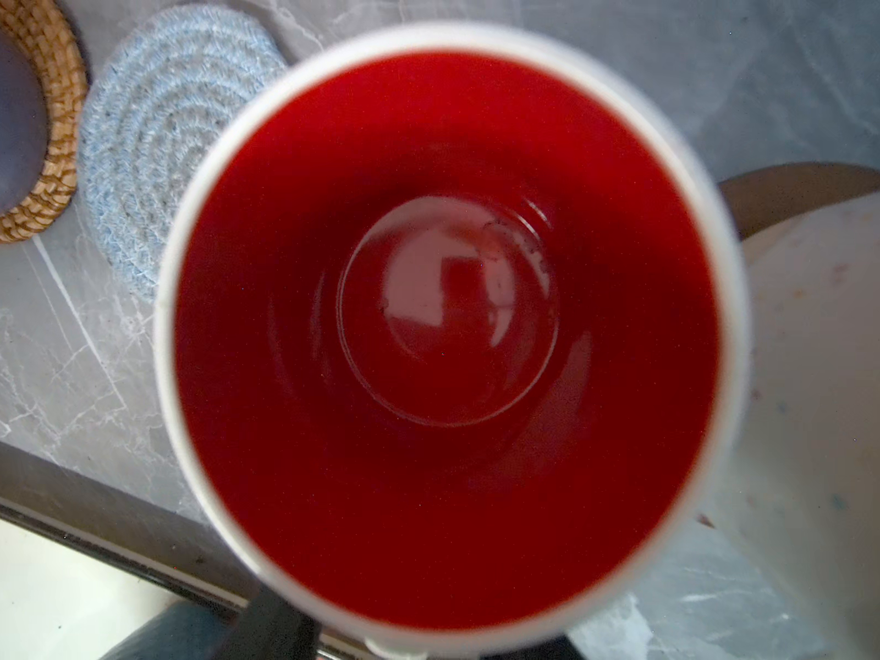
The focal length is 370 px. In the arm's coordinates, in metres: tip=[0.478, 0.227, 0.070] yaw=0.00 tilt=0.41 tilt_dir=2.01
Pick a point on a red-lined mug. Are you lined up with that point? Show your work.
Red-lined mug: pixel (454, 306)
Where the gripper would land: (423, 441)
Gap right in the picture ~ 0.012 m
Gap up in the picture ~ 0.051 m
Picture right, in the arm's axes = (cos(yaw), sin(yaw)) = (cos(0.00), sin(0.00)) = (1.000, 0.000)
Picture up, in the arm's axes = (-sin(yaw), cos(yaw)) = (0.000, 1.000)
Move = gap right * picture right + gap up * picture up = 0.012 * (1.000, 0.000) + 0.051 * (0.000, 1.000) = (0.012, 0.051) m
Goal = tip + move = (0.478, 0.227) + (0.012, 0.051) = (0.490, 0.278) m
Length of the move = sqrt(0.012**2 + 0.051**2) = 0.052 m
Lined up (within 0.02 m)? 0.052 >= 0.02, so no
